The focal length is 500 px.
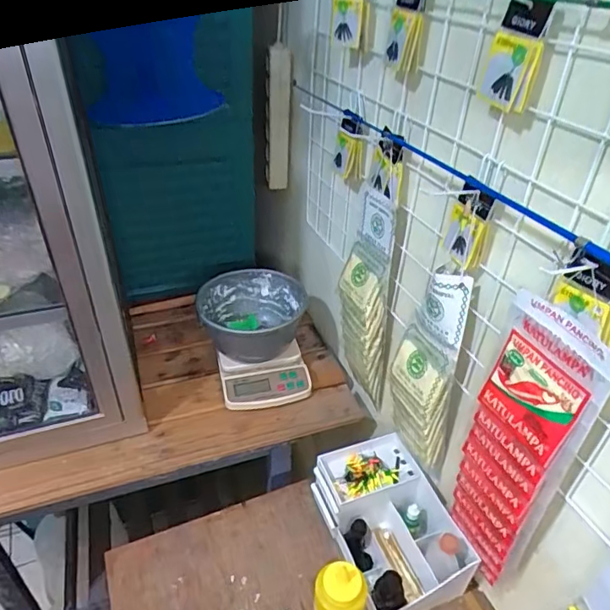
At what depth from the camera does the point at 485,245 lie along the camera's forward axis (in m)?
0.56

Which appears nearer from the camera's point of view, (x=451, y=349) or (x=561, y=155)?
(x=561, y=155)

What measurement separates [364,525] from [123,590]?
14.04 inches

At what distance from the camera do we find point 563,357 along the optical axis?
0.46m

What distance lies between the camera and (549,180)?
46.9 cm

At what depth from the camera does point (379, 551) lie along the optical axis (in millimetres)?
750

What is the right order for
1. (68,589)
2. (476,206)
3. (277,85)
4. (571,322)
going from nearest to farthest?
(571,322), (476,206), (277,85), (68,589)

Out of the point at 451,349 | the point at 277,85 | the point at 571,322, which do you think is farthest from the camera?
the point at 277,85

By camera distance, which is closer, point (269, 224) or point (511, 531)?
point (511, 531)

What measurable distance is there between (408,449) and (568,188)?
49.1cm

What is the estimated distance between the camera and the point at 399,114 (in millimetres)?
623

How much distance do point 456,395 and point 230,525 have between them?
41.6cm

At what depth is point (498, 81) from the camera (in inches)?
18.08

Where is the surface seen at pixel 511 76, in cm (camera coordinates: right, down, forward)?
(18.3, -20.2, 44.5)

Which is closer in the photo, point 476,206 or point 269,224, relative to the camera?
point 476,206

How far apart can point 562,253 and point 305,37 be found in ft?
1.52

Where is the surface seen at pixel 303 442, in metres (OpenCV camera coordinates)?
(-0.002, 0.254, 0.930)

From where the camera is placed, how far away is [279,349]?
0.89 meters

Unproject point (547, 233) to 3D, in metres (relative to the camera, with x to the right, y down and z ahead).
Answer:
(0.235, -0.069, 0.487)

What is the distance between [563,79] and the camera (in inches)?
17.05

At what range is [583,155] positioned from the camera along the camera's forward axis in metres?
0.43

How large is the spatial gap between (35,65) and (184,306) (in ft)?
1.73

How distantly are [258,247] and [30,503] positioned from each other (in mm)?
655
